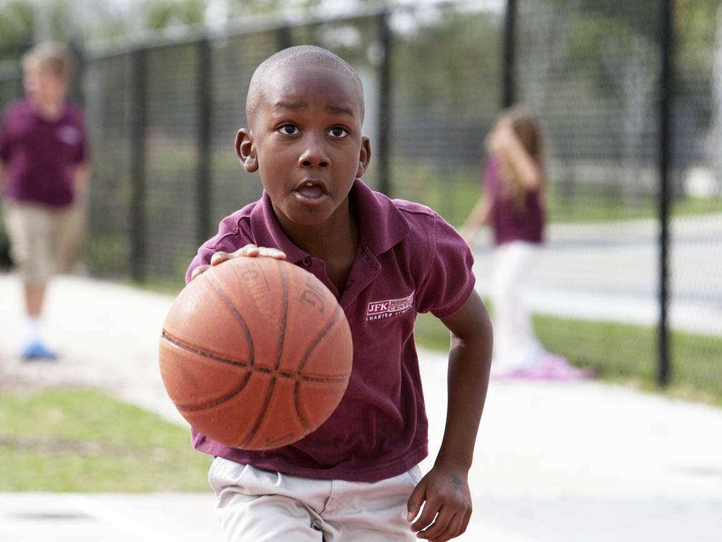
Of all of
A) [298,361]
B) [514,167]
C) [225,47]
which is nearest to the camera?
[298,361]

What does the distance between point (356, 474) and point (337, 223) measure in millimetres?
655

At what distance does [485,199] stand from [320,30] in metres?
5.36

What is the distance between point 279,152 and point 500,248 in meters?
12.8

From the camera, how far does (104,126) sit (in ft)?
109

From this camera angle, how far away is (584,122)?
18125 mm

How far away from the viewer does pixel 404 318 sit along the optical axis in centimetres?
614

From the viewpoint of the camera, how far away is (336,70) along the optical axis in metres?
5.60

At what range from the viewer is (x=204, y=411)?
18.0 ft

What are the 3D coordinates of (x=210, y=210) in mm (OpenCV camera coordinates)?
(-1835, -739, 28250)

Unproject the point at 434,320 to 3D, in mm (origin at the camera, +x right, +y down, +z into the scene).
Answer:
(686, 459, 21562)

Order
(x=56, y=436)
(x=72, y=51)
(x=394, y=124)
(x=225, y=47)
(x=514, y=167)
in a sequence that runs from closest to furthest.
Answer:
(x=56, y=436), (x=514, y=167), (x=394, y=124), (x=225, y=47), (x=72, y=51)

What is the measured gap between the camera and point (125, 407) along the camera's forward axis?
15.2m

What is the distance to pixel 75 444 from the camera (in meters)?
13.1

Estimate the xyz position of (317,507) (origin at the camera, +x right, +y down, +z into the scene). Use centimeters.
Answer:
(-11, 61, 593)

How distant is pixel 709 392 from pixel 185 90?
1466 cm

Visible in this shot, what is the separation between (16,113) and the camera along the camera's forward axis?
67.1 feet

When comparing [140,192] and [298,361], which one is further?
[140,192]

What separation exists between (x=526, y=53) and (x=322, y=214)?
1373 centimetres

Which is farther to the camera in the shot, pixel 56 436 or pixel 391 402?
pixel 56 436

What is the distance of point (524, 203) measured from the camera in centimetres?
1775

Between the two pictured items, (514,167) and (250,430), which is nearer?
(250,430)

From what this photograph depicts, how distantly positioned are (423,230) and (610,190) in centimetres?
1164
